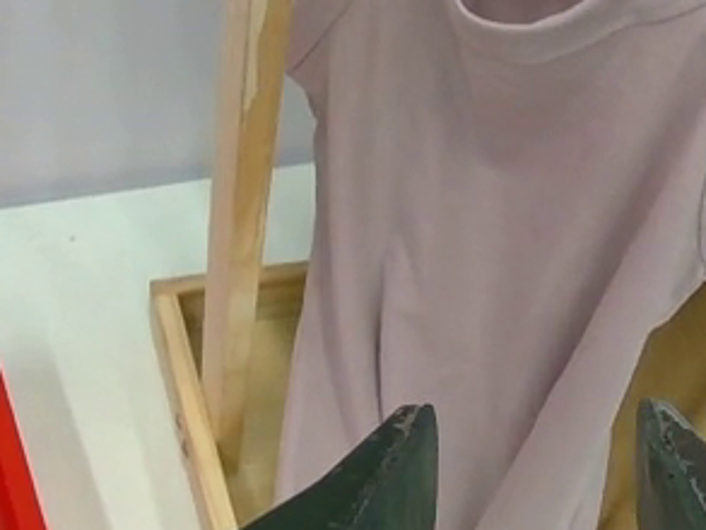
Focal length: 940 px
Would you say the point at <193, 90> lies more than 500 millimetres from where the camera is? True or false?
true
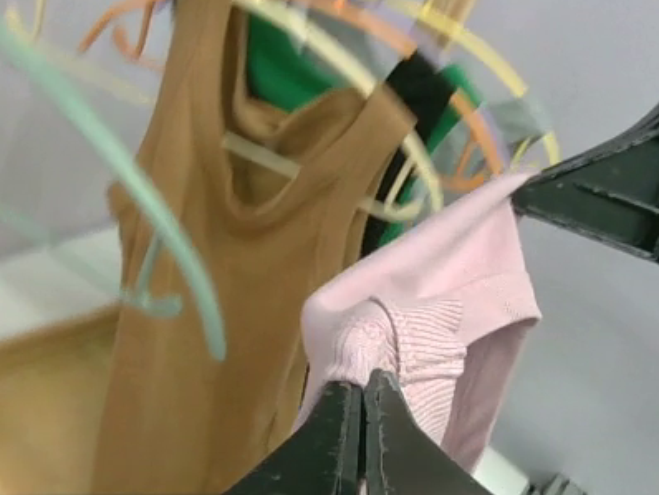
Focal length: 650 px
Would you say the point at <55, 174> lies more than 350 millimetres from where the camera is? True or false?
true
